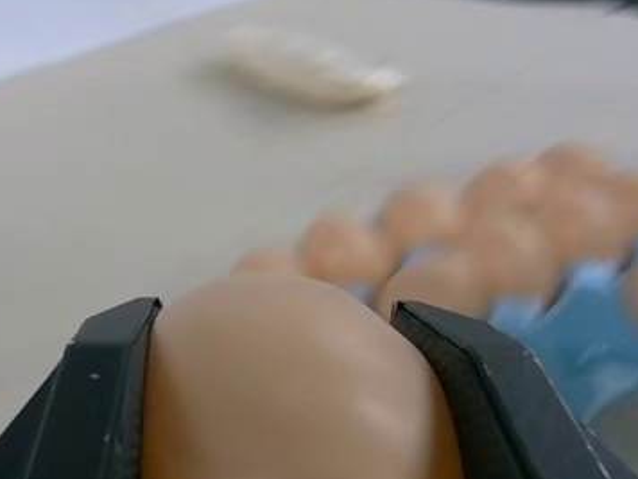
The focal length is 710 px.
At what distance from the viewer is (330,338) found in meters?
0.084

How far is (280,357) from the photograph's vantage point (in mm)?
81

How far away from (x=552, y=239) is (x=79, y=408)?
28.7cm

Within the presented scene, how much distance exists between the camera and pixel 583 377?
0.266 m

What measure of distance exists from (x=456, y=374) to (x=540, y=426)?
1.4cm

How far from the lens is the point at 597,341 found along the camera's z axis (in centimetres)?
28.8

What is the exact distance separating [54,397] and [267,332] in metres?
0.026

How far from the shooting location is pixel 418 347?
0.310ft

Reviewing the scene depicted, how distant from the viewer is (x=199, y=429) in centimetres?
7.7

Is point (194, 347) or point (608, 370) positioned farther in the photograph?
point (608, 370)

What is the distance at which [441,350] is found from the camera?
0.088 m

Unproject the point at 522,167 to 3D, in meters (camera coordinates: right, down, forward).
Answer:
(0.098, -0.035, 0.365)

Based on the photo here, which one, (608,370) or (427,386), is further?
(608,370)

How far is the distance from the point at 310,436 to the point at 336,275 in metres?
0.232

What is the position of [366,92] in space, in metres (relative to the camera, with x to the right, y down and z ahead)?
(0.035, -0.116, 0.575)

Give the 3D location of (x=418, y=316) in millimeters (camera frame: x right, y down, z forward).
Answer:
(13, 10, 98)

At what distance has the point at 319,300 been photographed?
0.295 feet

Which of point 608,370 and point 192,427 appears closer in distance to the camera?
point 192,427

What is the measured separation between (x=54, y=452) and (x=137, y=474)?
0.047ft

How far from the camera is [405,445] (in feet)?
0.251
